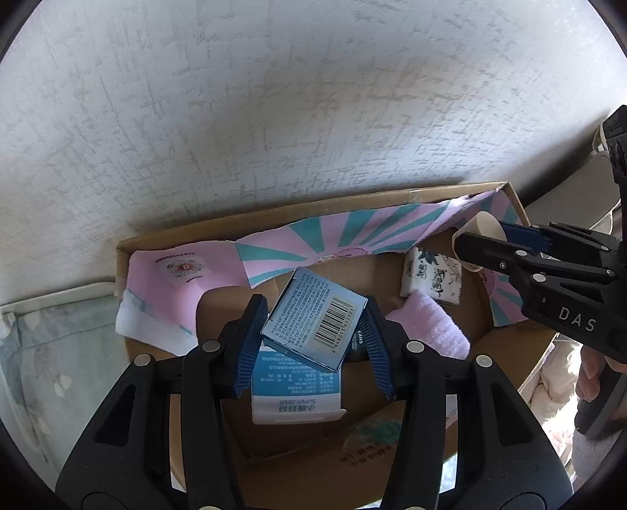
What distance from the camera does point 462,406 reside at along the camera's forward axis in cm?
6.0

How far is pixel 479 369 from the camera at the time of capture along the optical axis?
6.2 cm

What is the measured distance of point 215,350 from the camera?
7.7cm

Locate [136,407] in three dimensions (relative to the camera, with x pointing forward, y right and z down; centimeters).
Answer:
(4.7, -5.3, 4.5)

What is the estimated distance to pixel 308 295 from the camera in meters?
0.112

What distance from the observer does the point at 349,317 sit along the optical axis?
109mm

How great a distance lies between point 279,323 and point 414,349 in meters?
0.058

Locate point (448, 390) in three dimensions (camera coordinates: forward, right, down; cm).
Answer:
(6.7, 4.9, 4.8)

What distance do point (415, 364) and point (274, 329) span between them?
0.061 metres

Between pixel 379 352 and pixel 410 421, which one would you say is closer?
pixel 410 421

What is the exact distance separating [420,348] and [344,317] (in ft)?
0.132

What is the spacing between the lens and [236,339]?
0.277 feet

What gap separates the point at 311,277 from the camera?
0.117 m

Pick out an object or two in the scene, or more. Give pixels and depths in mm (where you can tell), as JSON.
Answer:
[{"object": "small blue box", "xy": [313, 318], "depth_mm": 107}, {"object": "white floral pack", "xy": [431, 281]}, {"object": "open cardboard box", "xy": [315, 206]}, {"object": "blue-and-white carton", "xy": [293, 392]}]

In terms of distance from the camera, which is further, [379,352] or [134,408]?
[379,352]

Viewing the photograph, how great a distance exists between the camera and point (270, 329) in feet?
0.334

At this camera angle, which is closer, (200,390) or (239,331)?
(200,390)
